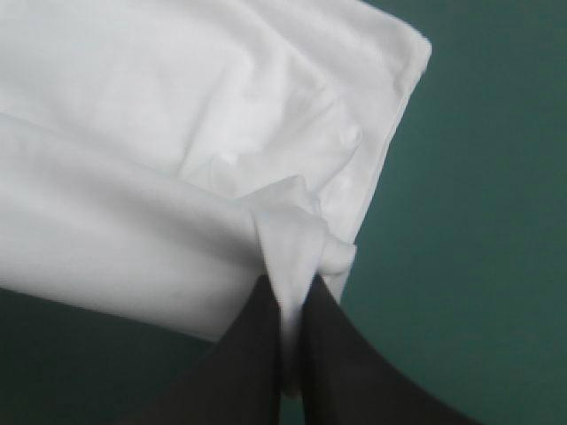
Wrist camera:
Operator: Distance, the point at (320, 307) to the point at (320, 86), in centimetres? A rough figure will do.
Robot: 15 centimetres
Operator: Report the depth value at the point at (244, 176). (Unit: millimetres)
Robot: 202 millimetres
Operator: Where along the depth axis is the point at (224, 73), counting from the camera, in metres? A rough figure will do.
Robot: 0.22 metres
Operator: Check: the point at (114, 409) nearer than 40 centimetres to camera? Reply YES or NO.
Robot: YES
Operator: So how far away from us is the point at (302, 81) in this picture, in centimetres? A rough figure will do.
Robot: 22 centimetres
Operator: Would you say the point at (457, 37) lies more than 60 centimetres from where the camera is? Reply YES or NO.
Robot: NO
